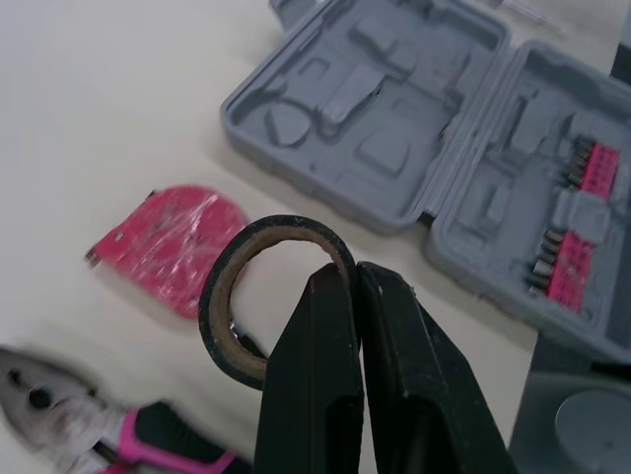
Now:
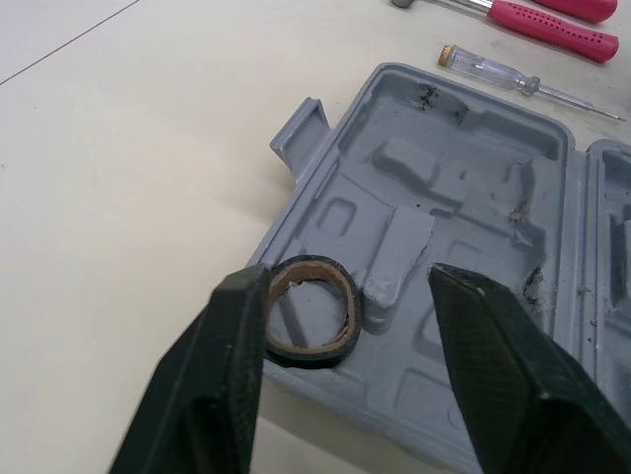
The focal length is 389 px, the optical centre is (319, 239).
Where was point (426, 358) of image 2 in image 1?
[360, 163]
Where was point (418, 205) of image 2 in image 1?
[376, 69]
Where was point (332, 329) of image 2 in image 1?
[298, 133]
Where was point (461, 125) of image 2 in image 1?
[428, 20]
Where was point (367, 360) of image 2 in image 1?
[318, 158]
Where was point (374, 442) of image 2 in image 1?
[315, 205]
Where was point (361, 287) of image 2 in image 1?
[321, 110]
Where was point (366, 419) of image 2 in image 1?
[308, 174]
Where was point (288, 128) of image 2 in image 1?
out of view
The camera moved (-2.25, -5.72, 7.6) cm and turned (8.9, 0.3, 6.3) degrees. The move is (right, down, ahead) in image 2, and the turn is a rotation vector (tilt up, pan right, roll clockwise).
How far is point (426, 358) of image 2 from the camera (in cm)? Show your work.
In image 1: (360, 163)
Lens distortion: small
Corrected for the turn = (360, 163) rotated by (-8.9, -0.3, -6.3) degrees = (352, 220)
Parallax in y = 220 - 358 = -138 px
Pixels from centre = 220 - 239 = -19 px
Depth = (focal length × move down - pixels from centre × move ahead) / parallax = (389 × (-5.72) - (-19) × 7.6) / (-138) = (-2225.08 - (-144.4)) / (-138) = -2080.68 / (-138) = 15.1 cm
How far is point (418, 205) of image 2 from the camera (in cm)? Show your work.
In image 1: (376, 69)
Lens distortion: small
Corrected for the turn = (376, 69) rotated by (-8.9, -0.3, -6.3) degrees = (356, 132)
Parallax in y = 132 - 205 = -73 px
Pixels from centre = 132 - 239 = -107 px
Depth = (focal length × move down - pixels from centre × move ahead) / parallax = (389 × (-5.72) - (-107) × 7.6) / (-73) = (-2225.08 - (-813.2)) / (-73) = -1411.88 / (-73) = 19.3 cm
